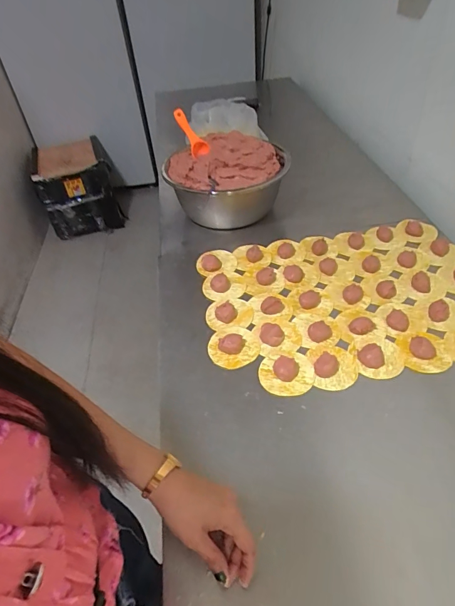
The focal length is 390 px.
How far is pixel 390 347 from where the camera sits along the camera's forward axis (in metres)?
0.628

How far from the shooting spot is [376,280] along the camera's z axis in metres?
0.734

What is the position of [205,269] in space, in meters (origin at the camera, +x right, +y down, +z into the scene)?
(-0.044, -0.068, 0.798)

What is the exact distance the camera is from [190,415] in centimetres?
56.6

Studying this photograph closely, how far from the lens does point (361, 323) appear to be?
2.147ft

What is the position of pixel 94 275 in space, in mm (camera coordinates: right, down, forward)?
(-801, -169, 2376)

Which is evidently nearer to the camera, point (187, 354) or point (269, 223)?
point (187, 354)

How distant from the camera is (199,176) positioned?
2.760ft

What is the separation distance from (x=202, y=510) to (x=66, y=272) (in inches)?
86.80

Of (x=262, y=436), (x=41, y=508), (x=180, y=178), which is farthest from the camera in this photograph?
(x=180, y=178)

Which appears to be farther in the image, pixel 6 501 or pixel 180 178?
pixel 180 178

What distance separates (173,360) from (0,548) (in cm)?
45.3

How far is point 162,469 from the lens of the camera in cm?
40.8

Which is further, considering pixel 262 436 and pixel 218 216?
pixel 218 216

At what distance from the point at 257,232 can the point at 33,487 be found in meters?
0.740

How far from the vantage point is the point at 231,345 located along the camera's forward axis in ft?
2.104

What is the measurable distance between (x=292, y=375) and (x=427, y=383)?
19.7cm

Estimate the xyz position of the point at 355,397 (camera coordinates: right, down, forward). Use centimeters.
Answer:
(18.5, 13.8, 57.2)

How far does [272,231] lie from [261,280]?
0.155 meters

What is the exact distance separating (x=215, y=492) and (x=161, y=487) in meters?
0.056

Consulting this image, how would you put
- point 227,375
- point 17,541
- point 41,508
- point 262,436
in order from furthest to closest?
point 227,375
point 262,436
point 41,508
point 17,541

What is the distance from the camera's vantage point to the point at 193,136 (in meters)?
0.872

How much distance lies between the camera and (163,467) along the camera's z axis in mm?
410
